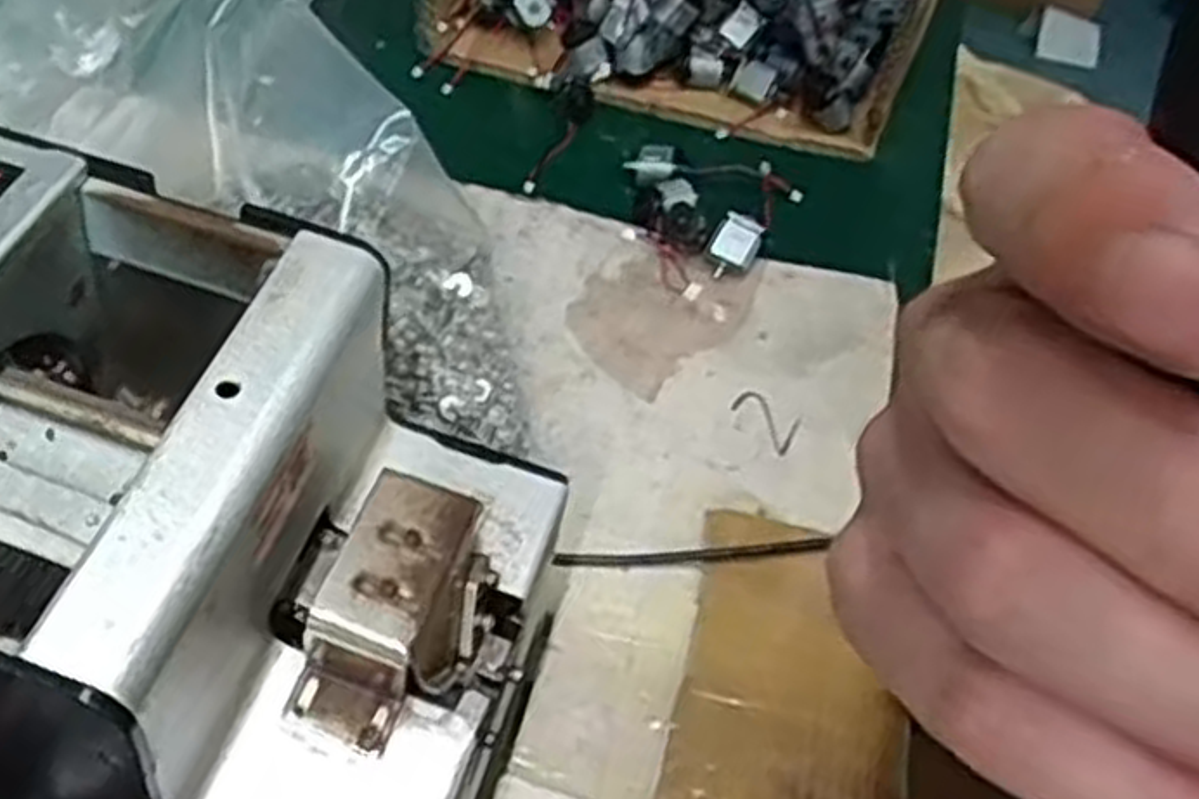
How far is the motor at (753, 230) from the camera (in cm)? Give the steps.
Endpoints: (784, 177), (713, 272)
Physical size ≈ 5.1 cm
Size in the image = √((784 − 713)² + (272 − 177)²) = 119 px
Focal length ≈ 1160 px
Depth = focal length × physical size ÷ size in the image = 1160 × 5.1 ÷ 119 = 49.7 cm
